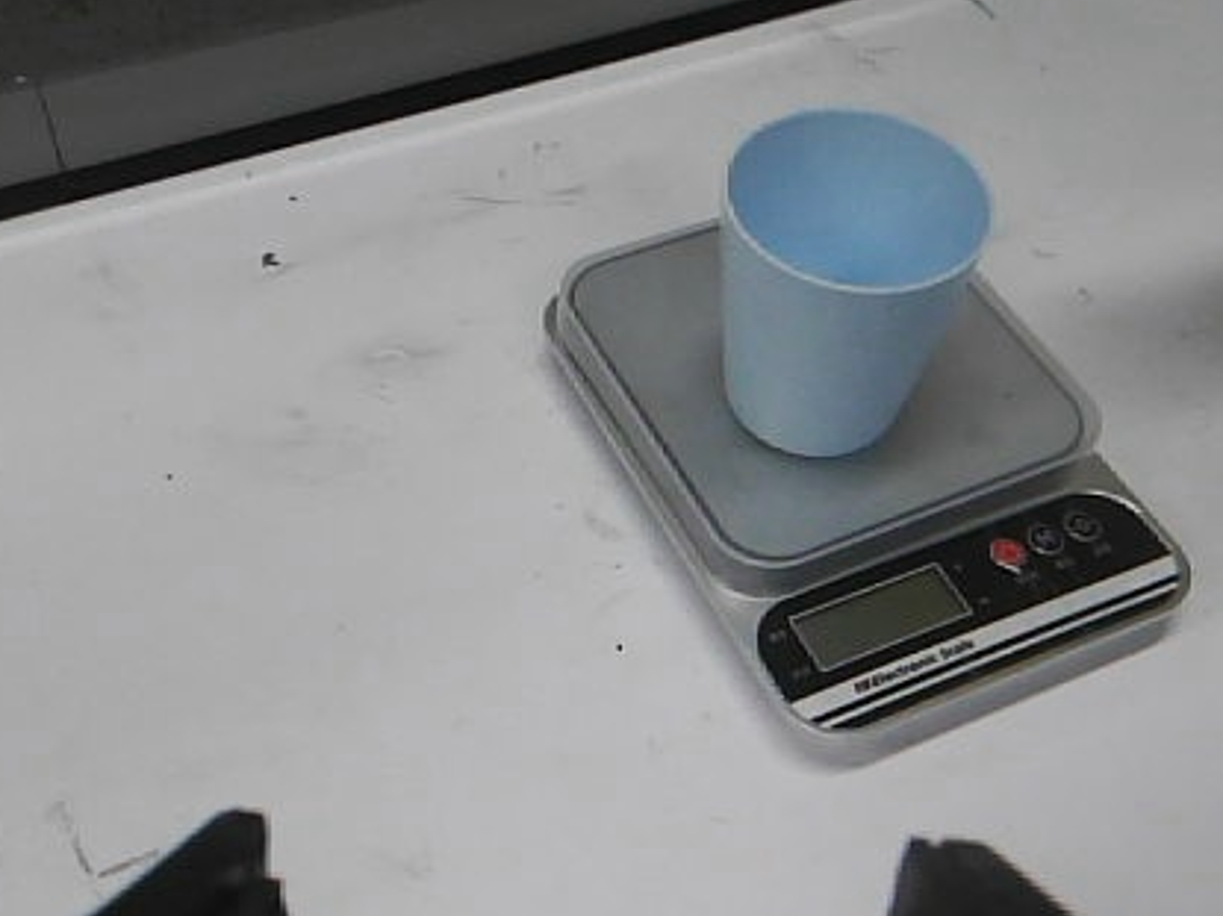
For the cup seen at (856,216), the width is 6.8 cm.
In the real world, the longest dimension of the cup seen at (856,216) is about 9.9 cm.
